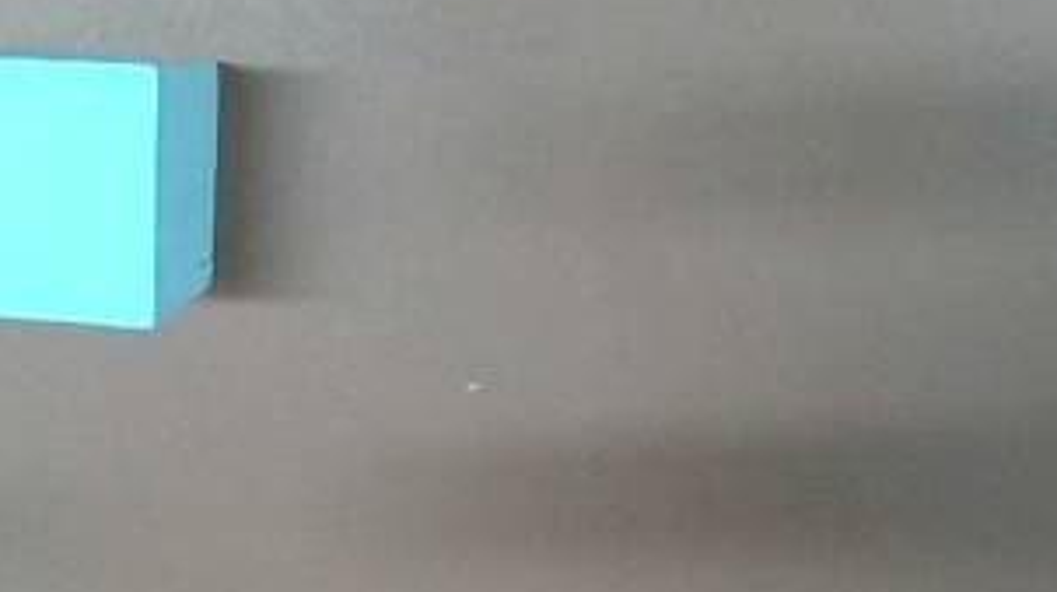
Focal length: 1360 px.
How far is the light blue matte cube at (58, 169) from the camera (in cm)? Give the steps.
Physical size ~ 5.7 cm
Opposite edges: (54, 322), (61, 62)
Size in pixels = sqrt((61 - 54)**2 + (322 - 62)**2) = 260 px
Depth = focal length * physical size / size in pixels = 1360 * 5.7 / 260 = 29.8 cm
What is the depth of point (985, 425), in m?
0.354
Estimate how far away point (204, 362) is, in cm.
37.2
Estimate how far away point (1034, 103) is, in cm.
33.3
